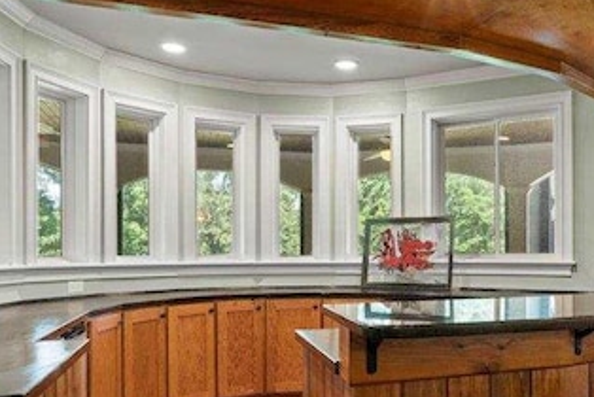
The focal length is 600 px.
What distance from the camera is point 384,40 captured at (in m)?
2.49

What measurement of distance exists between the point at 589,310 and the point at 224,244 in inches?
148

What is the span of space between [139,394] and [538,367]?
9.32 ft

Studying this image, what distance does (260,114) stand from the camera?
536 cm

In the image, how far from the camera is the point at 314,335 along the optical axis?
2310 mm

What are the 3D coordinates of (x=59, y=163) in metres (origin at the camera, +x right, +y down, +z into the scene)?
(-1.63, -0.22, 4.56)

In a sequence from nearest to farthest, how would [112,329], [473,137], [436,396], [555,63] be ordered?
[436,396]
[555,63]
[112,329]
[473,137]

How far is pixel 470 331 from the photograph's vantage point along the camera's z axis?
160cm

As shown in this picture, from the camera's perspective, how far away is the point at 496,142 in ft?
15.6

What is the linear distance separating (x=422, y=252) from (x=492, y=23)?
1.29 metres

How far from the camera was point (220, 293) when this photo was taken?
4.60m

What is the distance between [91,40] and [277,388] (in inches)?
111

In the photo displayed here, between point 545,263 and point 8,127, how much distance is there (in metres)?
3.68

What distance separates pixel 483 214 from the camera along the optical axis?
15.6ft

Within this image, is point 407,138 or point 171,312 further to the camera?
point 407,138

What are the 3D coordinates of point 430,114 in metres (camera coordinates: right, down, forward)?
(1.13, -0.70, 4.96)

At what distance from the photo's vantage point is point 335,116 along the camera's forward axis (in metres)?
5.35

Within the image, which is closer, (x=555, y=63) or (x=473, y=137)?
(x=555, y=63)

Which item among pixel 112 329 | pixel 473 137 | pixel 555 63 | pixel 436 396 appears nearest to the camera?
pixel 436 396

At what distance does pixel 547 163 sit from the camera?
4.48 meters

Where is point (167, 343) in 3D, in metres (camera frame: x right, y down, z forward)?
(-0.86, 1.00, 4.18)

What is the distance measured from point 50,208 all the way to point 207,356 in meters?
1.49

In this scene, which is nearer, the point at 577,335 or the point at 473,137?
the point at 577,335
